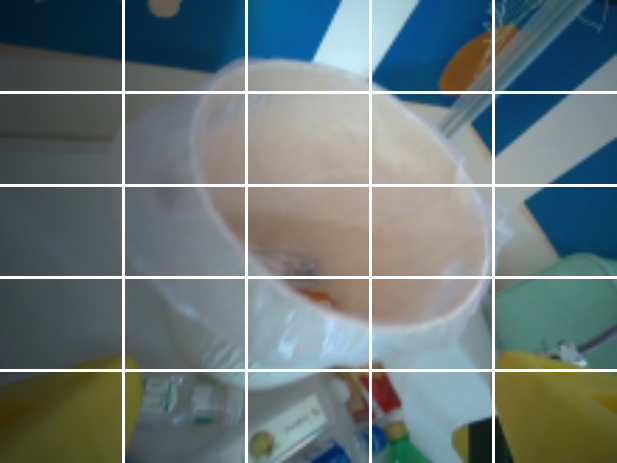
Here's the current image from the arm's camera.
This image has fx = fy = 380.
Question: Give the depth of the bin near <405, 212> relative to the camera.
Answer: roughly 41.7 cm

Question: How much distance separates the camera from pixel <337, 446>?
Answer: roughly 42.7 cm

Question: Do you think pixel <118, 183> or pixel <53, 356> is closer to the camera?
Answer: pixel <118, 183>

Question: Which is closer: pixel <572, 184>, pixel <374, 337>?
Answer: pixel <374, 337>

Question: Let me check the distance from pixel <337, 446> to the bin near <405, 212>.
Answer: roughly 27.4 cm

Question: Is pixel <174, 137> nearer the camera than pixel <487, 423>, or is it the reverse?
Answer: pixel <174, 137>

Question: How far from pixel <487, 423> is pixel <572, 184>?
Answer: roughly 51.6 cm

